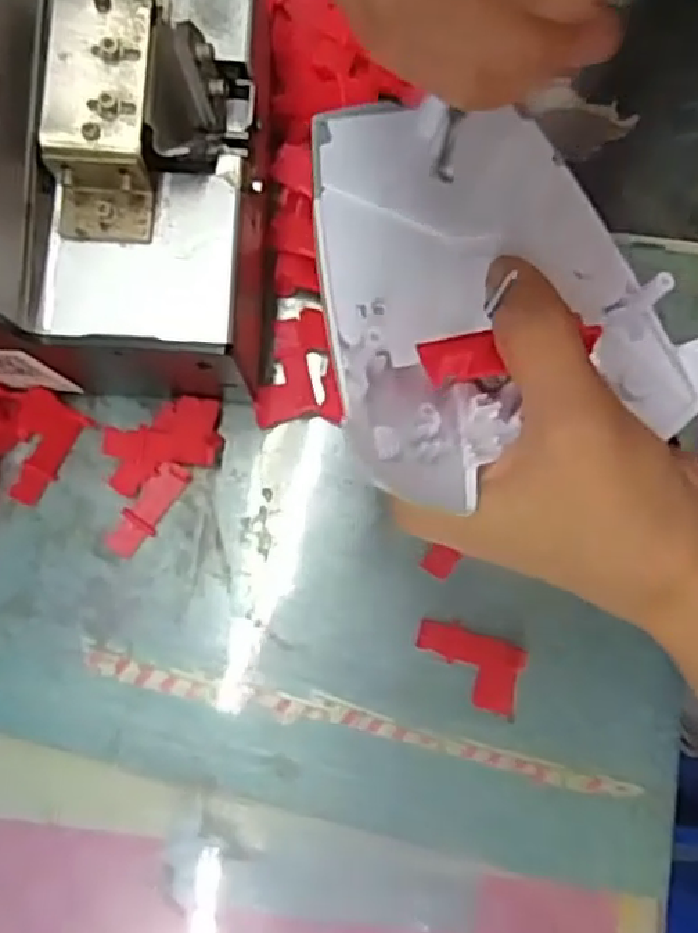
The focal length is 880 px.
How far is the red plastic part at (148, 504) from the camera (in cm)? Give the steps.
Edges: (179, 465), (117, 555)
True span ~ 3.9 cm
Apparent span = sqrt((179 - 117)**2 + (555 - 465)**2) = 109 px
Distance = focal length * true span / apparent span = 880 * 3.9 / 109 = 31.5 cm
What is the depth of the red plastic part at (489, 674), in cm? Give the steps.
Edges: (415, 641), (519, 679)
True span ~ 3.8 cm
Apparent span = sqrt((519 - 415)**2 + (679 - 641)**2) = 111 px
Distance = focal length * true span / apparent span = 880 * 3.8 / 111 = 30.1 cm
